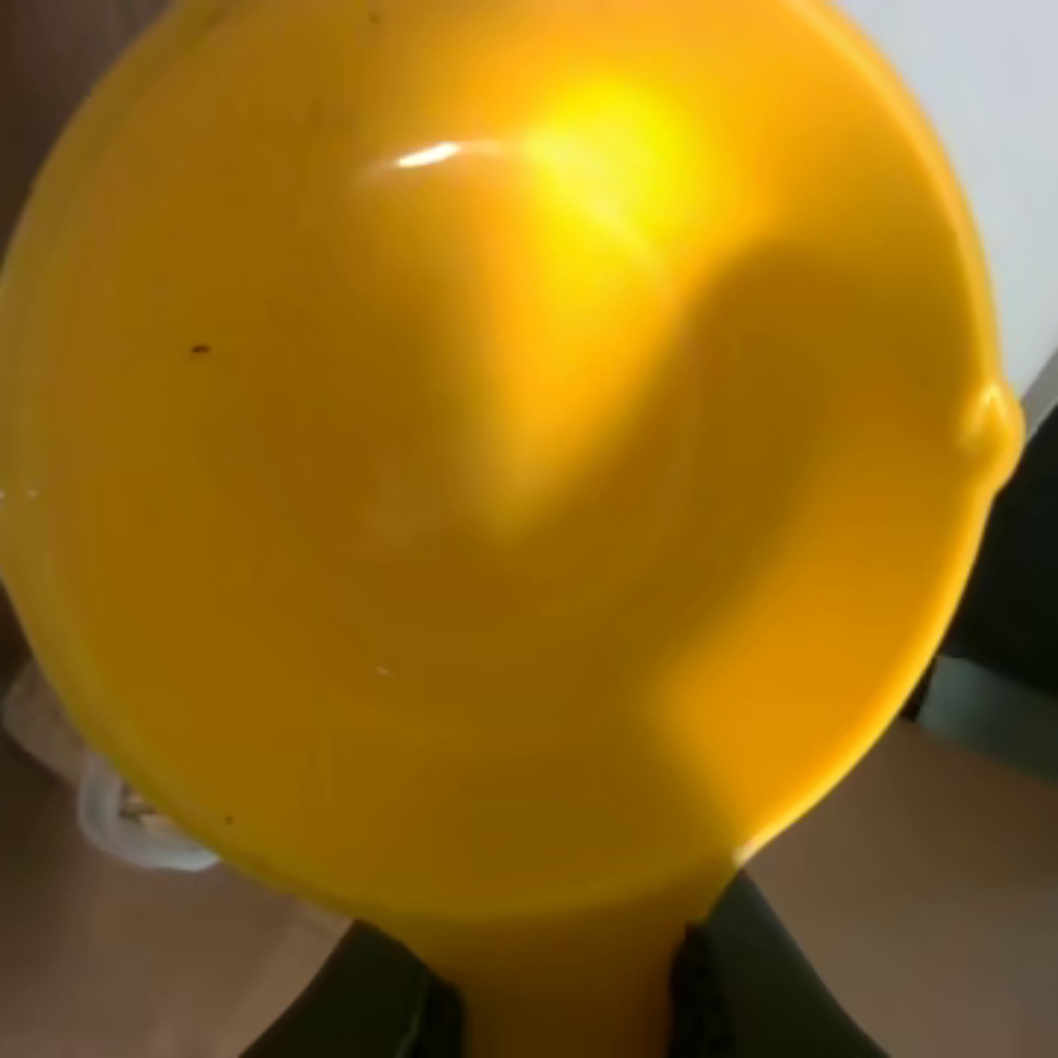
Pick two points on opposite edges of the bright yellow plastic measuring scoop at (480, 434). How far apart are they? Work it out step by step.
Real span ~ 8.0 cm
Edges: (37, 185), (915, 680)
Apparent span = sqrt((915 - 37)**2 + (680 - 185)**2) = 1008 px
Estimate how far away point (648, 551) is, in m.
0.088
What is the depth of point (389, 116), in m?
0.078
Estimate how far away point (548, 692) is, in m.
0.087
